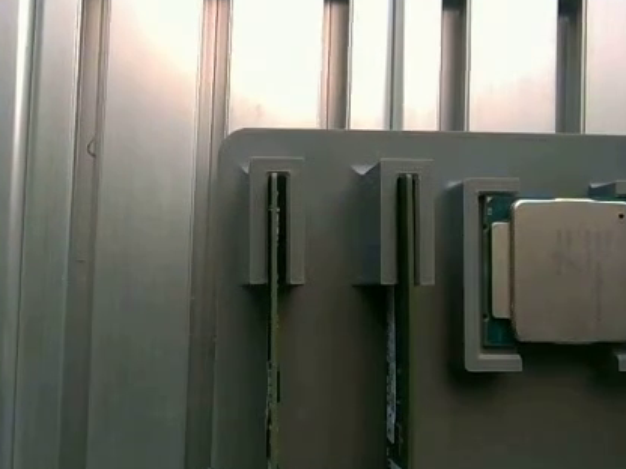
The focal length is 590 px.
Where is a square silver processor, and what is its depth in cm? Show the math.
Location: (571, 247)
Endpoints: (574, 200), (574, 343)
Size in pixels = 343 - 200 = 143 px
True size ≈ 4.2 cm
Depth = focal length × true size / size in pixels = 590 × 4.2 / 143 = 17.3 cm
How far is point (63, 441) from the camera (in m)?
0.188
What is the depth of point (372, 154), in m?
0.188
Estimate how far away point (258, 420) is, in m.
0.186
